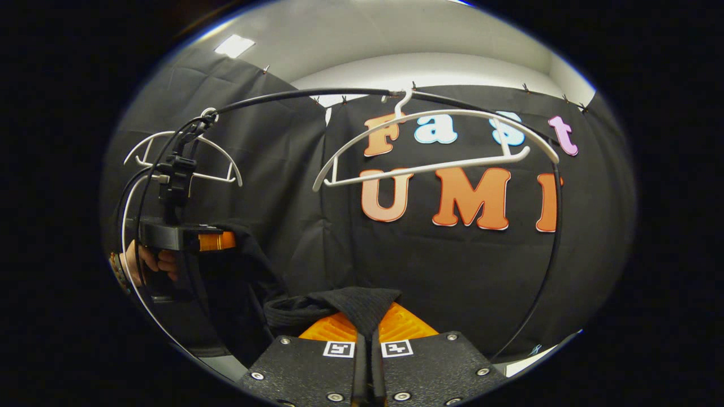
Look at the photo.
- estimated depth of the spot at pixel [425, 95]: 11.0 in
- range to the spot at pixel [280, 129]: 40.4 in
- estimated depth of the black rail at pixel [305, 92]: 11.6 in
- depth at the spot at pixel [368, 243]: 43.6 in
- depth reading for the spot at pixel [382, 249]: 41.1 in
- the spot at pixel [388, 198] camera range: 42.6 in
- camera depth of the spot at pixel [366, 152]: 46.7 in
